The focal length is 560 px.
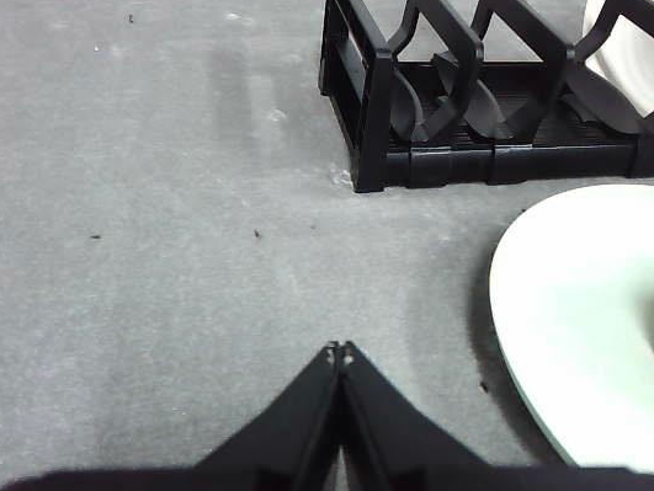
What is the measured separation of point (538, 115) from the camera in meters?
0.305

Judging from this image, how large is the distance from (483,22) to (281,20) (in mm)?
173

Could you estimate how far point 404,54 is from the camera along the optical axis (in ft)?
1.426

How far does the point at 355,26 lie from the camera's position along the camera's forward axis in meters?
0.292

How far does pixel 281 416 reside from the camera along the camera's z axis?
93mm

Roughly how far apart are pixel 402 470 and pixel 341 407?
0.039 m

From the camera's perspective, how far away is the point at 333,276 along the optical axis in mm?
255

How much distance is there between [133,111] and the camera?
13.35 inches

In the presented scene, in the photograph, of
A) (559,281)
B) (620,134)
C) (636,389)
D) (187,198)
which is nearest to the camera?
(636,389)

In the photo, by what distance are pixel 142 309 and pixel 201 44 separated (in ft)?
0.817

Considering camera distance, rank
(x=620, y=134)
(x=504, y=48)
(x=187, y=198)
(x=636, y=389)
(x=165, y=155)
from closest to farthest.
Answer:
1. (x=636, y=389)
2. (x=187, y=198)
3. (x=165, y=155)
4. (x=620, y=134)
5. (x=504, y=48)

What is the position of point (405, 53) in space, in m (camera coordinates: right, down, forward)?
(0.061, -0.149, 0.435)

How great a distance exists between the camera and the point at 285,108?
1.173 ft

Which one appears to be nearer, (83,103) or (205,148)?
(205,148)

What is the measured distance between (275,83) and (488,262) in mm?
198

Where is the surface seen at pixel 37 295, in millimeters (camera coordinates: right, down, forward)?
(-118, 21, 233)

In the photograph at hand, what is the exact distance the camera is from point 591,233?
27.5 cm

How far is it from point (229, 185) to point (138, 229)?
0.177 ft

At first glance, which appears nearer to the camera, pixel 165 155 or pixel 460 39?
pixel 460 39

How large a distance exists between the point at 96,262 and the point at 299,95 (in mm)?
183

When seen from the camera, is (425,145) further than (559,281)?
Yes

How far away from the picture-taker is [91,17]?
16.85 inches

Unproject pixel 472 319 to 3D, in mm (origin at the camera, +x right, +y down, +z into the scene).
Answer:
(64, 32, 244)
